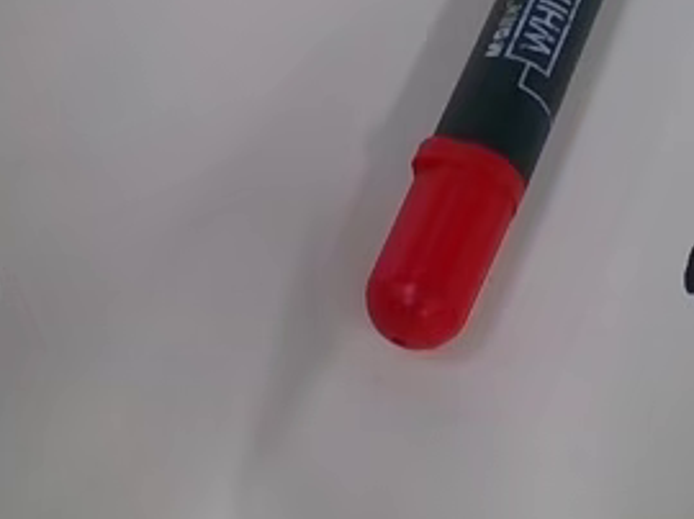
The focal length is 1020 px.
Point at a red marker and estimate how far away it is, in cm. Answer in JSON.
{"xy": [476, 163], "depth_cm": 16.8}
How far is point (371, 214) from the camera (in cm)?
17.6
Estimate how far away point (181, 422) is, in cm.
15.6
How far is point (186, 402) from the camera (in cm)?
15.8
